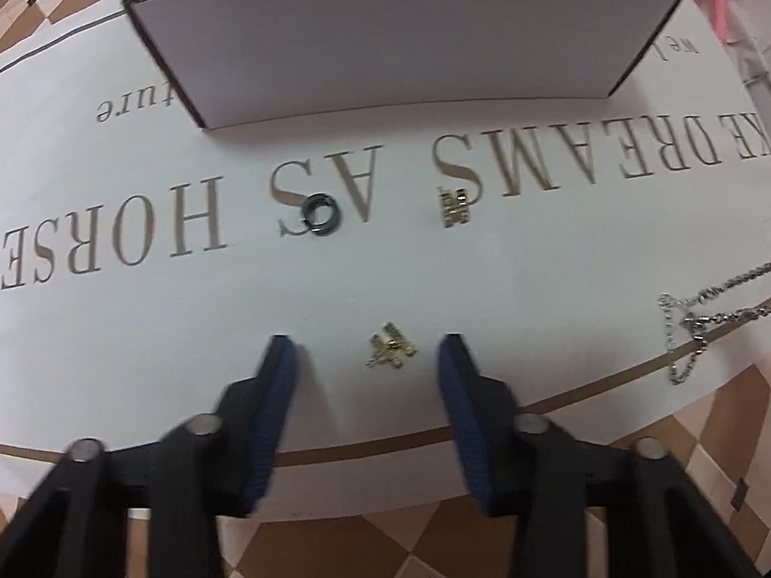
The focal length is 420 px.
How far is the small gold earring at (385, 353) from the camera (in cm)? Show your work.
Real size ≈ 1.4 cm
Opposite edges: (374, 365), (404, 334)
Size in the image = √((404 - 374)² + (365 - 334)²) = 43 px
Distance = focal length · real size / size in the image = 420 · 1.4 / 43 = 13.7 cm
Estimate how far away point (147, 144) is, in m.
0.15
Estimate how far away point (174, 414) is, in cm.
12.1
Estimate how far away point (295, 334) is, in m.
0.13
